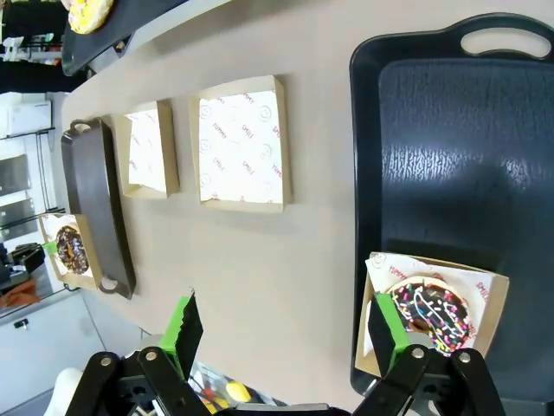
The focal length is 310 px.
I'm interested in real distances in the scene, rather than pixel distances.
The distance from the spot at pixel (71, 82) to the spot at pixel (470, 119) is 2.82 metres.
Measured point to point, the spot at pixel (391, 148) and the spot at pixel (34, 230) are 4.08 metres apart.
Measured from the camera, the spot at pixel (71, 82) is 2.04 metres away.
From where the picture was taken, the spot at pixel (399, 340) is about 0.10 metres away.
